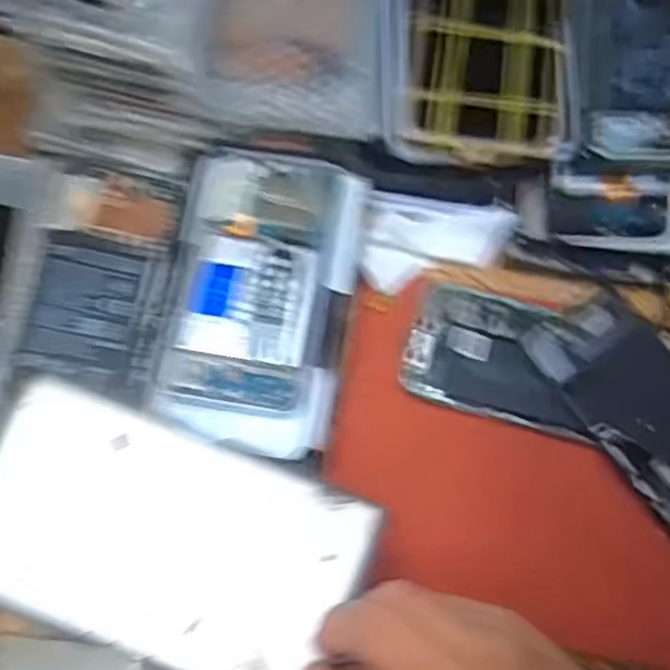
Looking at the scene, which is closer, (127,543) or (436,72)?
(127,543)

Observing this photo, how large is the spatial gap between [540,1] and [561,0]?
13mm

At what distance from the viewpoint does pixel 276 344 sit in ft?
1.249

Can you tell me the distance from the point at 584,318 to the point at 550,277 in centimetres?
3.6

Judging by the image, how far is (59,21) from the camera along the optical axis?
14.21 inches

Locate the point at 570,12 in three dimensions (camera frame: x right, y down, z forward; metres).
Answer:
(0.126, -0.171, 0.456)

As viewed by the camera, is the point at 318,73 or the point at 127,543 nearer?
the point at 127,543

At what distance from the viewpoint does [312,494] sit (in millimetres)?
318

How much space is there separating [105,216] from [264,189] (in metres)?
0.092

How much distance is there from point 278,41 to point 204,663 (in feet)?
1.020

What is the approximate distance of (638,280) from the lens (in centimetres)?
46.1

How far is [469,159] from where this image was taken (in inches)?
16.64

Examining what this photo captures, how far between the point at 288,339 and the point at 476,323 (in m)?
0.118

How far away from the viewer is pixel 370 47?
0.444 m

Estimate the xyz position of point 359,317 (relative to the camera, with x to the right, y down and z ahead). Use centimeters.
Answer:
(1.2, -0.5, 43.3)

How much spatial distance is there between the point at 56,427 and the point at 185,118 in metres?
0.196

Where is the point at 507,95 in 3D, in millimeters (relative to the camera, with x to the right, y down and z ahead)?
(88, -120, 424)

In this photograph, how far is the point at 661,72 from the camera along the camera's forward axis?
448 millimetres

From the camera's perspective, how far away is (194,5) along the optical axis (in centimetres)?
36.3

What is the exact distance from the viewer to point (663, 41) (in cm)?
45.6
